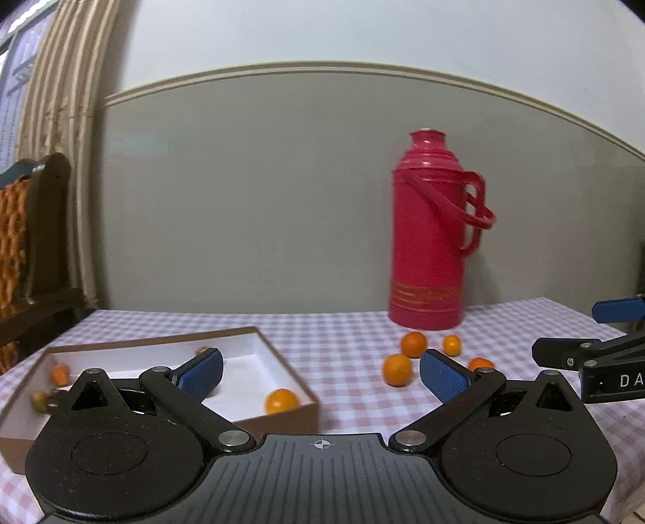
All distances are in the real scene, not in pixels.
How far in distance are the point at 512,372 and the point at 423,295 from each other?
216 millimetres

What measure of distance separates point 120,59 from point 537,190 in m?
1.221

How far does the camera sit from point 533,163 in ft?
2.034

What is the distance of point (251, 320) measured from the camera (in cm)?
58.1

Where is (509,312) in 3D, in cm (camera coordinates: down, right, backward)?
(7.9, 42.5, -58.8)

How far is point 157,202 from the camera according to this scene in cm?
60.7

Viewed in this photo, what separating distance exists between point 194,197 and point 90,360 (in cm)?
41.8

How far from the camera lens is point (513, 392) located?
78 mm

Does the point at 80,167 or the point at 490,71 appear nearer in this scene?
the point at 80,167

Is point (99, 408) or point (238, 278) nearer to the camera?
point (99, 408)

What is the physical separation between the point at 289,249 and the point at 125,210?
0.420 meters

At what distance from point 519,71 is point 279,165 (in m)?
0.760

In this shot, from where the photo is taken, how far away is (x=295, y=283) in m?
0.656

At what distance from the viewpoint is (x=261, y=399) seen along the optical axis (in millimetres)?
322

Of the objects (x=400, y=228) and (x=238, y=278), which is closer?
(x=400, y=228)

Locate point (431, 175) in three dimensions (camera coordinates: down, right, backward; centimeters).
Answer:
(-17.4, 18.6, -47.4)

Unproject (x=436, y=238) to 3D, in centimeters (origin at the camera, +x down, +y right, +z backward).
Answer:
(-6.8, 19.6, -49.2)

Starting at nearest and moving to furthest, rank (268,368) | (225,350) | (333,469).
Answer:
(333,469) < (268,368) < (225,350)

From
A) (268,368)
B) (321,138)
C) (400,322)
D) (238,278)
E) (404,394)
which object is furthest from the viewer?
(238,278)

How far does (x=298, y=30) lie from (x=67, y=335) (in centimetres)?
86.1

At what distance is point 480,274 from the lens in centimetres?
66.9

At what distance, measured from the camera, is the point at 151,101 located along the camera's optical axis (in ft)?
1.827

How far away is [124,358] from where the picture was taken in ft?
1.122
